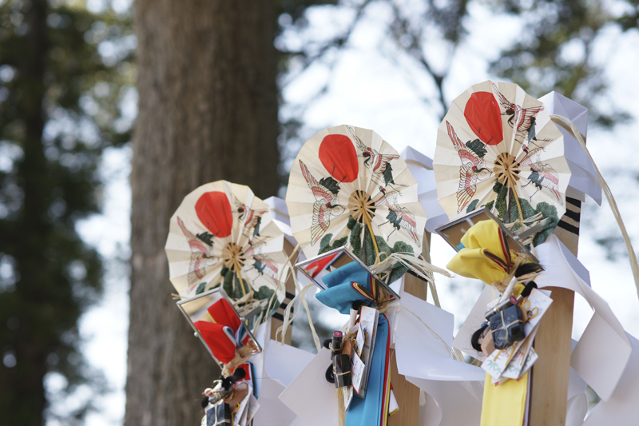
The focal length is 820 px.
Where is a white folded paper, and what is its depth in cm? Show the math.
Location: (601, 328)
Edges: (550, 236), (616, 385)
Span in the image = √((616 − 550)² + (385 − 236)²) = 163 px
Physical span ≈ 28.1 cm
Distance from the camera = focal length × physical span ÷ span in the image = 820 × 28.1 ÷ 163 = 141.4 cm
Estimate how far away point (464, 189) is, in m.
1.563
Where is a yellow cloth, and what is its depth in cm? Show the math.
Location: (483, 253)
Edges: (466, 276), (502, 230)
Span in the image = √((502 − 466)² + (276 − 230)²) = 58 px
Physical span ≈ 10.2 cm
Distance from the camera = focal length × physical span ÷ span in the image = 820 × 10.2 ÷ 58 = 144.2 cm
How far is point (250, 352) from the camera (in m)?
1.863
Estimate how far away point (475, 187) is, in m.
1.550
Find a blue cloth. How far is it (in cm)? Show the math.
Location: (344, 288)
Edges: (324, 304), (366, 270)
Span in the image = √((366 − 324)² + (304 − 270)²) = 54 px
Physical span ≈ 10.5 cm
Distance from the camera = focal length × physical span ÷ span in the image = 820 × 10.5 ÷ 54 = 159.4 cm
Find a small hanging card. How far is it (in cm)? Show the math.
Location: (369, 341)
Edges: (363, 397), (369, 307)
Span in the image = √((369 − 363)² + (397 − 307)²) = 90 px
Physical span ≈ 17.8 cm
Distance from the camera = focal length × physical span ÷ span in the image = 820 × 17.8 ÷ 90 = 162.2 cm
